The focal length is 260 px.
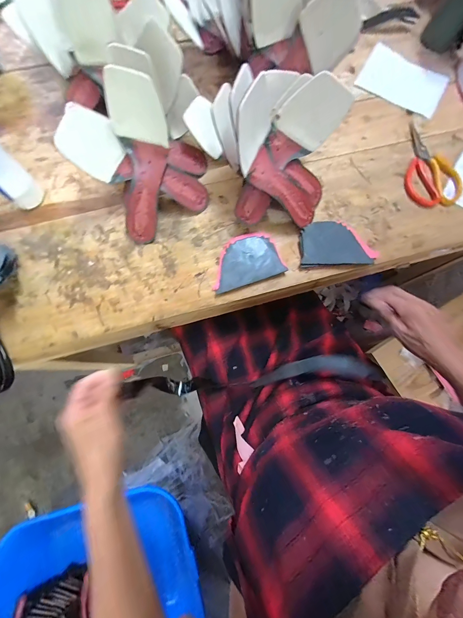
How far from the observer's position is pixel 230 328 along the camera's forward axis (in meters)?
0.541

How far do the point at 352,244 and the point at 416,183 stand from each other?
0.691 feet

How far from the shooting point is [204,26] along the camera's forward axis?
536mm

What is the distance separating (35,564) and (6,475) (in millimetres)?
320

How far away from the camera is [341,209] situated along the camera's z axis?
50.0cm

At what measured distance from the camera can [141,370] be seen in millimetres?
1061

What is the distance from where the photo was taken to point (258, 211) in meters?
0.450

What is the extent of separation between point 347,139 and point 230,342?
0.487 meters

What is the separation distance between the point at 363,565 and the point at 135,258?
47.3 centimetres

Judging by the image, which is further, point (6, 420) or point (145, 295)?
point (6, 420)

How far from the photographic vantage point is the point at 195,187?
47.4 centimetres

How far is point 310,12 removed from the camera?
41.8 cm

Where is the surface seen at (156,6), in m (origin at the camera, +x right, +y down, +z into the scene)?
(-0.129, -0.522, 0.443)

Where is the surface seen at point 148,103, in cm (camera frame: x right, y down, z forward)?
(-12.4, -30.7, 38.4)

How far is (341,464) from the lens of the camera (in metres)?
0.220

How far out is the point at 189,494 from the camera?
94.5 cm

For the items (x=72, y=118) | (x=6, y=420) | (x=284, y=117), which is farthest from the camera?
(x=6, y=420)

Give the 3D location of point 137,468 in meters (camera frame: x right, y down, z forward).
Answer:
(-0.359, 0.610, 0.984)

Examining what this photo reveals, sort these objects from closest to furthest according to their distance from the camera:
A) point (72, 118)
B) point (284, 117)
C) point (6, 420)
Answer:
point (72, 118), point (284, 117), point (6, 420)

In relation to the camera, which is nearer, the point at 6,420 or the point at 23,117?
the point at 23,117

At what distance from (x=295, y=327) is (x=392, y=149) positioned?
42.4 cm

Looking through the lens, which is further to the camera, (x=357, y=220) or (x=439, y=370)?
(x=357, y=220)

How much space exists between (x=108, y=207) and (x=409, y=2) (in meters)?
0.885
